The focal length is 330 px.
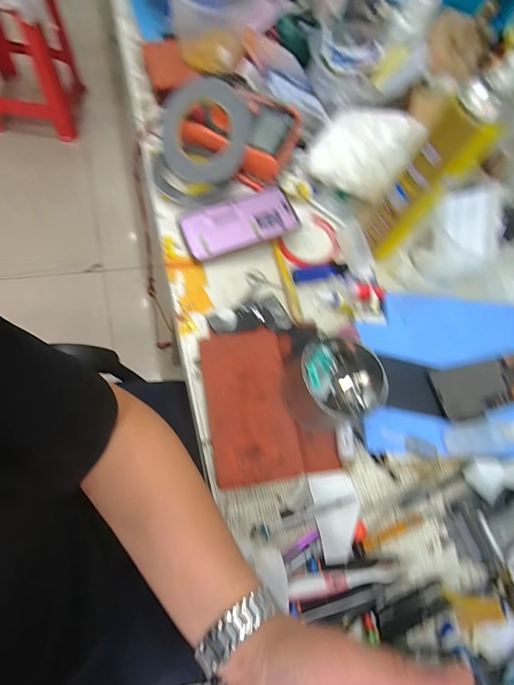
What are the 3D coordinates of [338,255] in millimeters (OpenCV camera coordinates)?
(114, -118, 539)

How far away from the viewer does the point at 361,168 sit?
1.914 feet

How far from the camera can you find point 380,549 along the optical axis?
0.361m

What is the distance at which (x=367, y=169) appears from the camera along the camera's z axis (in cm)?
58.2

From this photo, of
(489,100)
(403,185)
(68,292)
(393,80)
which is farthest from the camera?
(68,292)

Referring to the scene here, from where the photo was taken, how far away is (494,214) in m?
0.540

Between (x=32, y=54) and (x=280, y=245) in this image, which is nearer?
(x=280, y=245)

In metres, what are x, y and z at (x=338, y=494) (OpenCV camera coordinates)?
(0.093, 0.184, 0.380)

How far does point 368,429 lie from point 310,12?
82.8cm

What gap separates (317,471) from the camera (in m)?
0.386

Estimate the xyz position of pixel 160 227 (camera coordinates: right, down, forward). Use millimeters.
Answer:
(-144, -157, 498)

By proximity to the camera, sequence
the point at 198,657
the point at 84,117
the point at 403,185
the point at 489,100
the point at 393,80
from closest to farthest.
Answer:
the point at 198,657
the point at 489,100
the point at 403,185
the point at 393,80
the point at 84,117

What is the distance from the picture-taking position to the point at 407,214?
19.26 inches

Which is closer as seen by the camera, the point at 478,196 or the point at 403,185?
the point at 403,185

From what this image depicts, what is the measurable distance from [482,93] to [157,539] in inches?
20.15

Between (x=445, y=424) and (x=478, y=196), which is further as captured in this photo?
(x=478, y=196)

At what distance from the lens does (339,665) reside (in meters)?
0.170

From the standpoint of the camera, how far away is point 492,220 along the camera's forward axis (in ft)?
1.787

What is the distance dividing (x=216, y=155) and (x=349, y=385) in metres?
0.387

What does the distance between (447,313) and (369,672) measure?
0.448 meters

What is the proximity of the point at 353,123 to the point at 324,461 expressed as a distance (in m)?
0.503

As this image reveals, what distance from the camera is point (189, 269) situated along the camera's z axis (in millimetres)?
478

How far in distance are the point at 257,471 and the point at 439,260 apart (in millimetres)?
415
